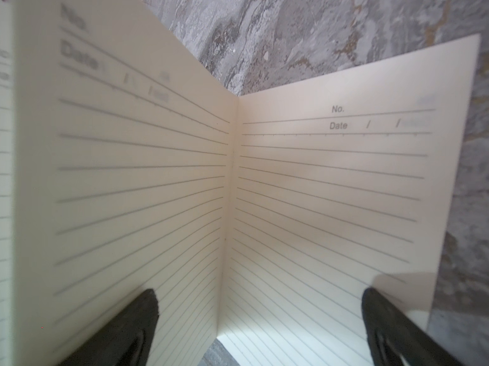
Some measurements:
Is the pages @ (315, 197) right of the gripper or left of it?
1: right
2: left
Answer: 1
In the end effector's frame, what's the up/down move from the current aim to the pages @ (315, 197)?
1: 2.9 centimeters up
2: 2.9 centimeters down
Answer: 1
Still short of the pages @ (315, 197) after the jaws advance 2.6 centimeters straight ahead?
1: Yes
2: No
Answer: 1
